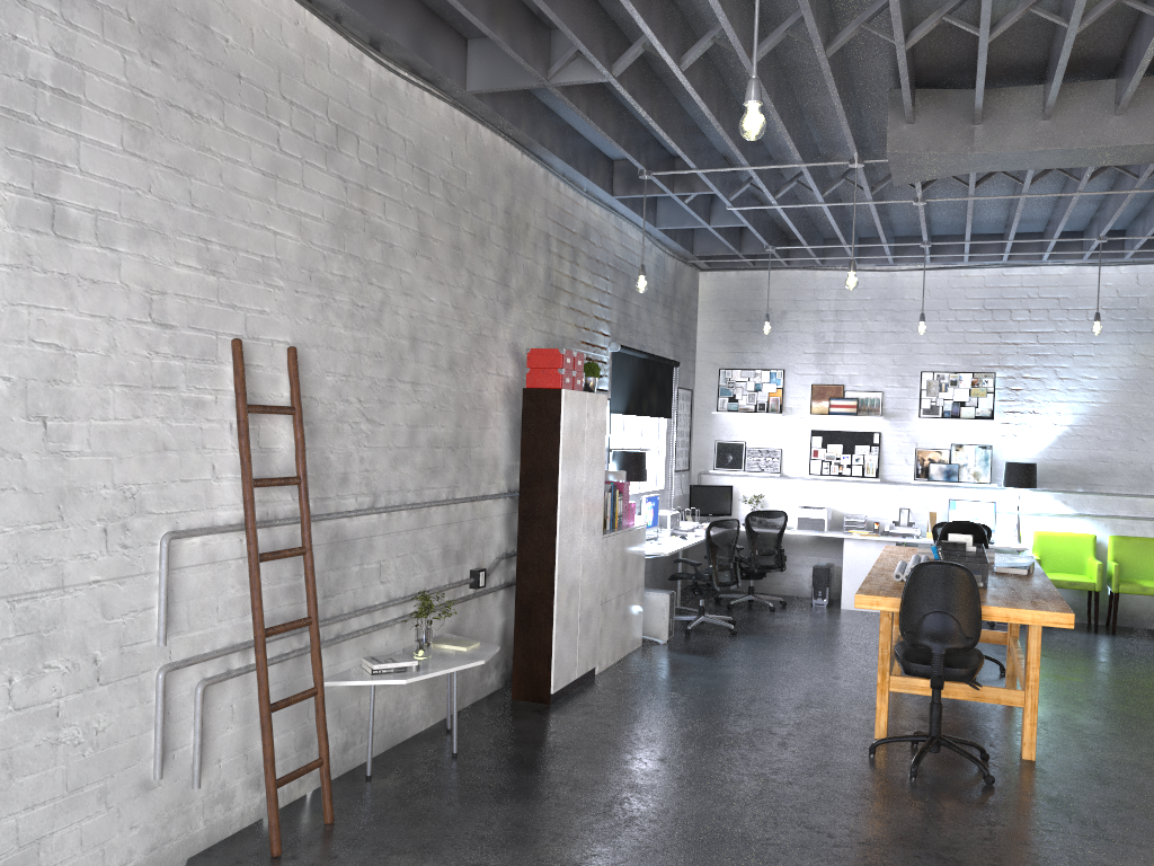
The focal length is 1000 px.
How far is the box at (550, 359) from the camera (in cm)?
657.2
